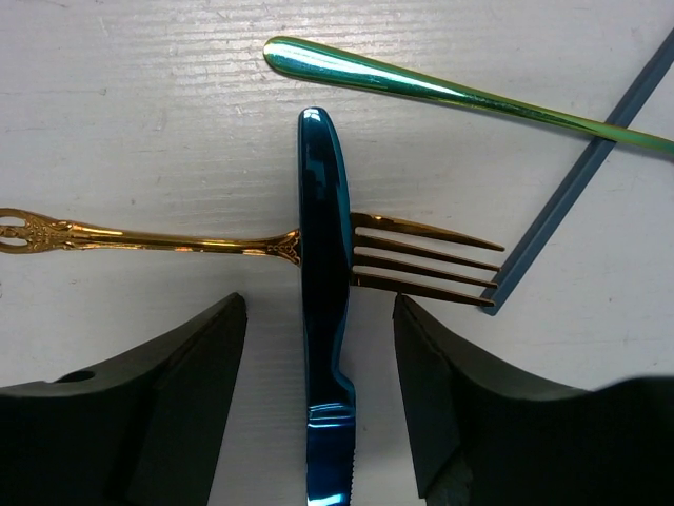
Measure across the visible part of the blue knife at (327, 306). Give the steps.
True span ≈ 1.6 cm
Edge pixels: (302, 307), (346, 306)
Apparent span = √((346 - 302)² + (307 - 306)²) = 44 px
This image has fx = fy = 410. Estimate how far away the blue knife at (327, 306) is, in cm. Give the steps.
Distance = focal length × true span / apparent span = 410 × 1.6 / 44 = 14.9 cm
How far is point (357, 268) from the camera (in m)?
0.149
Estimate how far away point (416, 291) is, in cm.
15.4
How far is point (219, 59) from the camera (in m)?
0.128
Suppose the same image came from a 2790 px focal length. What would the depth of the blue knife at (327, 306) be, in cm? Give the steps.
Distance = focal length × true span / apparent span = 2790 × 1.6 / 44 = 101.5 cm
